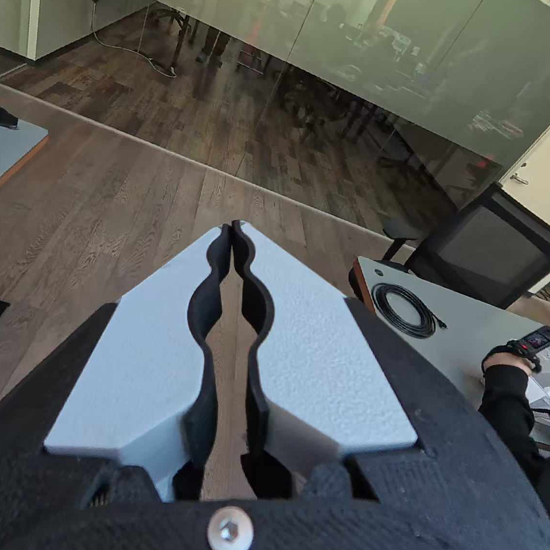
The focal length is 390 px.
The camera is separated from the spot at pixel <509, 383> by 39 in.
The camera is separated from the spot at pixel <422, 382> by 3 in.
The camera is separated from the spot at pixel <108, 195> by 87 in.
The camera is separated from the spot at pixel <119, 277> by 71 in.
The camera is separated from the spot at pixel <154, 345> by 3 in.
